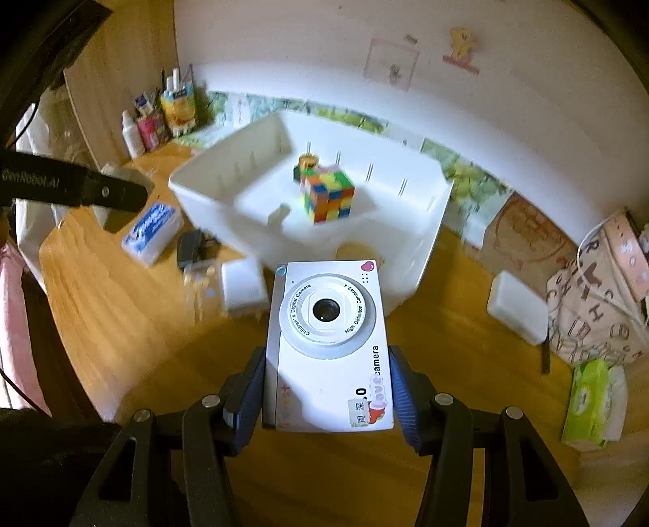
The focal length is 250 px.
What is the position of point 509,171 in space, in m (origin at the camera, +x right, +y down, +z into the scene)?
(0.261, -0.165, 0.265)

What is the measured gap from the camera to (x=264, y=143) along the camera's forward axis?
1.216 feet

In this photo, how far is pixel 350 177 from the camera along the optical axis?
0.39 m

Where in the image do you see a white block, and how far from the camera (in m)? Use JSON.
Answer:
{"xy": [243, 288], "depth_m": 0.248}

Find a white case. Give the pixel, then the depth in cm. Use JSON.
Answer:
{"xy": [519, 308], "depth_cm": 26.3}

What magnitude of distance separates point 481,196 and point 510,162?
0.08m

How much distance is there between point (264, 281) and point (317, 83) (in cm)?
34.1

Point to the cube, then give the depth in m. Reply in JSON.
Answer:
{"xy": [327, 196], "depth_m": 0.294}

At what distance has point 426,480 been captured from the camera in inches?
7.25

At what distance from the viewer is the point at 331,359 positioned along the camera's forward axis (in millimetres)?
105

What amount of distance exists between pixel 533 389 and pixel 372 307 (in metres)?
0.31

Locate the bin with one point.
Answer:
(418,243)

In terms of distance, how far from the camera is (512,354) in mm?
260

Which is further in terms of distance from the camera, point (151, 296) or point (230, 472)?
point (151, 296)

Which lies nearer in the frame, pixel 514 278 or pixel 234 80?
pixel 514 278

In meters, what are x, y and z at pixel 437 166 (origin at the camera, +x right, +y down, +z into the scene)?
(0.156, -0.171, 0.307)

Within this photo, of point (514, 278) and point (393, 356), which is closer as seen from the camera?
point (393, 356)

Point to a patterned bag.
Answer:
(596, 300)

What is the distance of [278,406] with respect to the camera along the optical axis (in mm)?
95

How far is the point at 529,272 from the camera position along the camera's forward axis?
1.086ft

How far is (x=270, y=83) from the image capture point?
0.35 metres

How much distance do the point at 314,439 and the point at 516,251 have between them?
421mm
